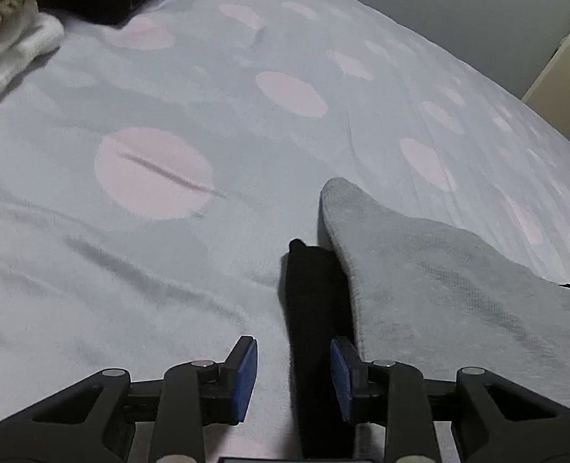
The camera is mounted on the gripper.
Work out how far the bed sheet located at x=77, y=235 is from the camera's viewpoint.
[1] 0.167 meters [2] 0.344 meters
Answer: [1] 0.167 meters
What's the camera depth reading for the grey garment located at x=470, y=306?
[1] 0.752 meters [2] 0.227 meters [3] 0.504 meters [4] 0.339 meters
Answer: [2] 0.227 meters
Depth of pixel x=264, y=55 from the viewer?
[1] 0.788 meters [2] 1.603 meters [3] 0.387 meters [4] 3.261 meters
Answer: [3] 0.387 meters
depth from camera for pixel x=122, y=204
[1] 0.192 meters [2] 0.406 meters [3] 1.812 meters [4] 0.857 meters
Answer: [1] 0.192 meters
What is the distance between the camera and pixel x=540, y=149?
[1] 0.738 meters [2] 1.058 meters [3] 1.518 meters
Answer: [1] 0.738 meters
